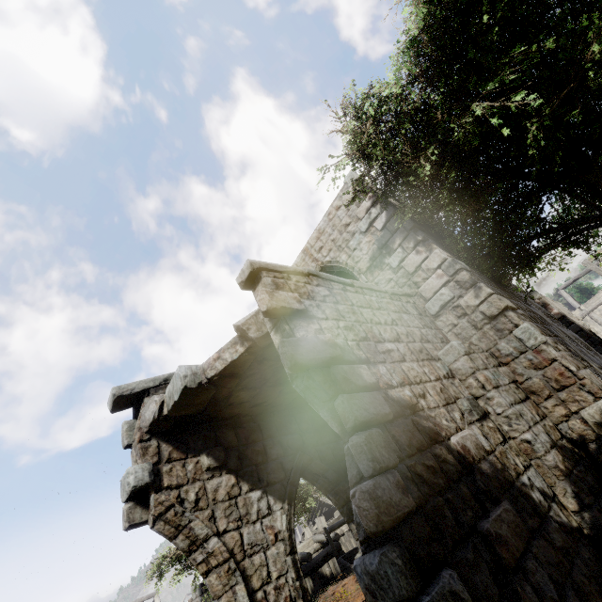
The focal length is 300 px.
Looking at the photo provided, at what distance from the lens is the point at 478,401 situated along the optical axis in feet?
17.2

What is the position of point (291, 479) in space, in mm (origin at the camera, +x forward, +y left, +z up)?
(5801, 190, -3435)

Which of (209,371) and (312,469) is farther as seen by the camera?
(312,469)

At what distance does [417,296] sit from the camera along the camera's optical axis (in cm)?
773

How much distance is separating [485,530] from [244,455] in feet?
13.3

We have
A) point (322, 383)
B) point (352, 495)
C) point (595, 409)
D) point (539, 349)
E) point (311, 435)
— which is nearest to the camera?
point (352, 495)

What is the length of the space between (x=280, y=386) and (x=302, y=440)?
1631mm

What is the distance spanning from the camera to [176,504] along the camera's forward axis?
4.54 m

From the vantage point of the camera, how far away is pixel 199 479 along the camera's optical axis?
504 cm

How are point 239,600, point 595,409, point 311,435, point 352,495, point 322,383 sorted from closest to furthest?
1. point 352,495
2. point 322,383
3. point 239,600
4. point 595,409
5. point 311,435

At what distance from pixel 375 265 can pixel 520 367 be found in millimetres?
4282

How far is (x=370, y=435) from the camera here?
308 cm

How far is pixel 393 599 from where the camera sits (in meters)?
2.29

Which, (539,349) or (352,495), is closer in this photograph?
(352,495)

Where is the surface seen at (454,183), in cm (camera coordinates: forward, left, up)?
(657, -336, 255)

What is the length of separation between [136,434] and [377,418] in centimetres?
409

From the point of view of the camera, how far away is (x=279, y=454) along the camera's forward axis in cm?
615

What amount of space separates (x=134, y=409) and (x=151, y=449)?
927mm

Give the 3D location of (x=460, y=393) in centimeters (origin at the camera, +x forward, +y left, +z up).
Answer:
(517, -274, -159)

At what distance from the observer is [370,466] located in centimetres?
287

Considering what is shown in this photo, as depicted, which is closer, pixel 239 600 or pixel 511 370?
pixel 239 600

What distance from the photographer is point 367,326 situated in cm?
515

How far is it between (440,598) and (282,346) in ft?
8.09
